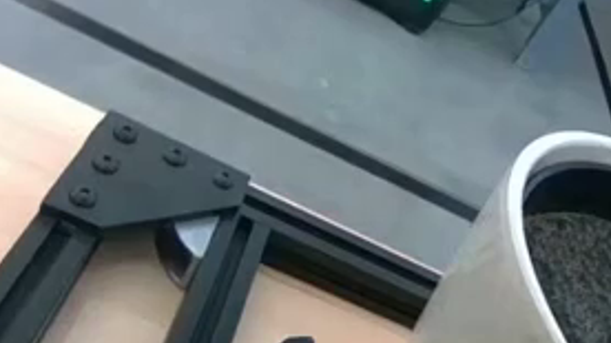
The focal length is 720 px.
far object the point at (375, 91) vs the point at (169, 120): The point at (375, 91)
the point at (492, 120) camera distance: 2.5 metres
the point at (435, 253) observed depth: 1.8 metres
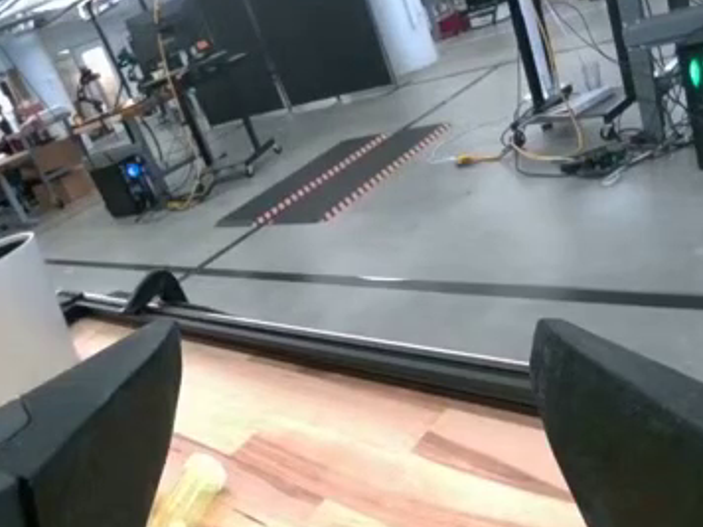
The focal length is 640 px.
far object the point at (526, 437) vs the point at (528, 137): The point at (528, 137)
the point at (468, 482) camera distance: 0.3 metres
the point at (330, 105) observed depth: 6.2 metres
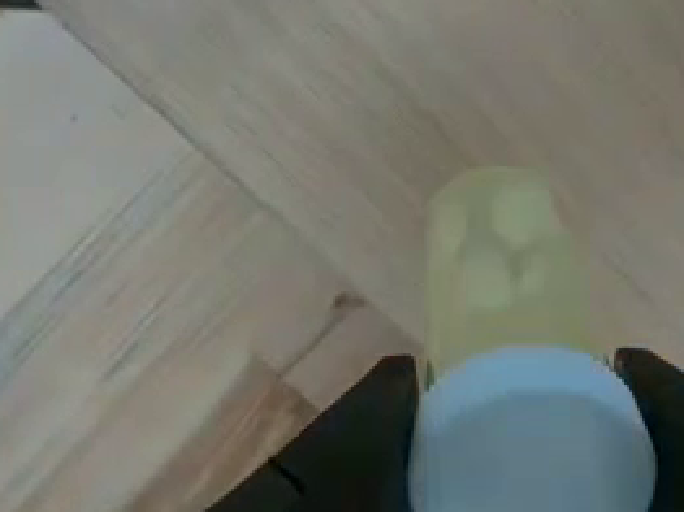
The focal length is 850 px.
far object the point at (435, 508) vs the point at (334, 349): The point at (334, 349)
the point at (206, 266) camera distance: 0.2 metres
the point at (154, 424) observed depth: 0.2 metres
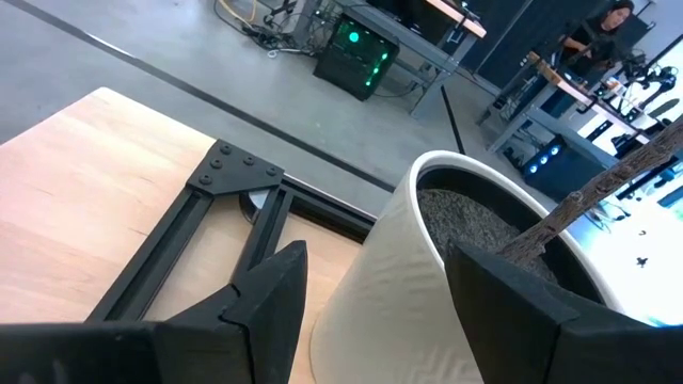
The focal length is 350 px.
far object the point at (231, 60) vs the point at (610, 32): The point at (610, 32)
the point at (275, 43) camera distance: 2.7 metres
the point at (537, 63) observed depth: 3.0 metres
